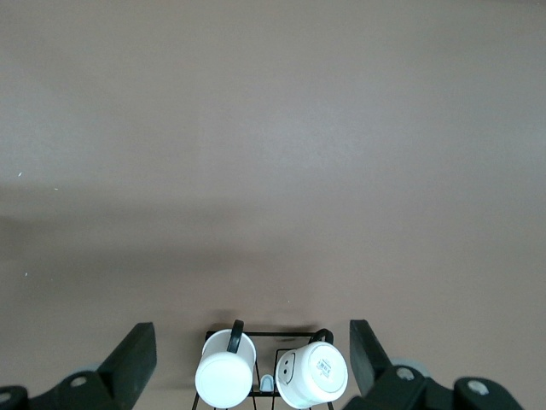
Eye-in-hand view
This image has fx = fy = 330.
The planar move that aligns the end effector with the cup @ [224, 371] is 5.9 cm left and 21.1 cm down.
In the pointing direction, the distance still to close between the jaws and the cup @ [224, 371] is 28.3 cm.
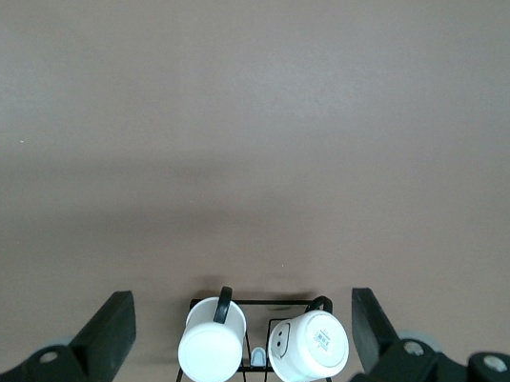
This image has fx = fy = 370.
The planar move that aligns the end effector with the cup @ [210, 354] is 6.1 cm left and 22.3 cm down.
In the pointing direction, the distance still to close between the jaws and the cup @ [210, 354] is 28.3 cm.
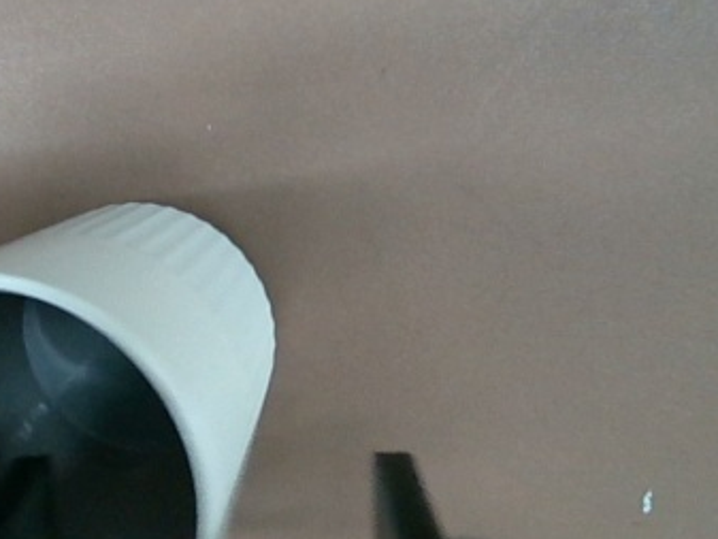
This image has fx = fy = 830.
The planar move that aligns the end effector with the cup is 5.5 cm left and 0.2 cm up.
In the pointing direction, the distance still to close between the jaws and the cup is 5.9 cm.
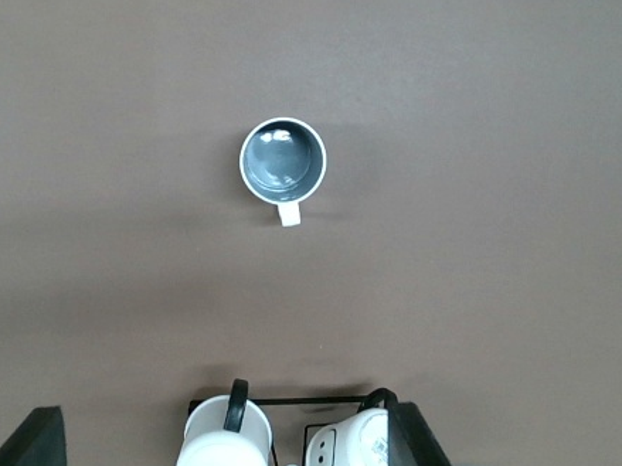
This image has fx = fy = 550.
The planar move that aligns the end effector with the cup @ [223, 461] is 2.1 cm left and 19.4 cm down.
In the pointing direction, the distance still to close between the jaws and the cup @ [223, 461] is 29.8 cm.
